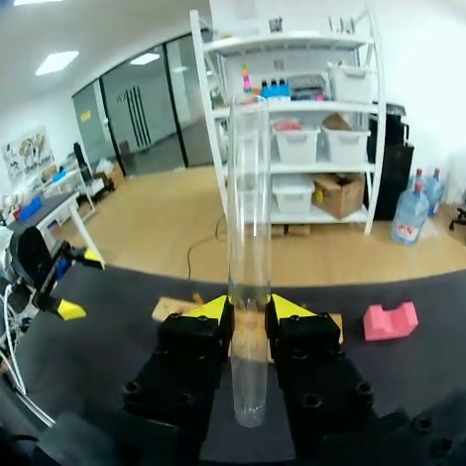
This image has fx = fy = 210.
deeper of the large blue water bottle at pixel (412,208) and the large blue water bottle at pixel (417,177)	The large blue water bottle at pixel (417,177).
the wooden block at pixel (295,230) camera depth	164 cm.
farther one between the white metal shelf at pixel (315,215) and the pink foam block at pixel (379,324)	The white metal shelf.
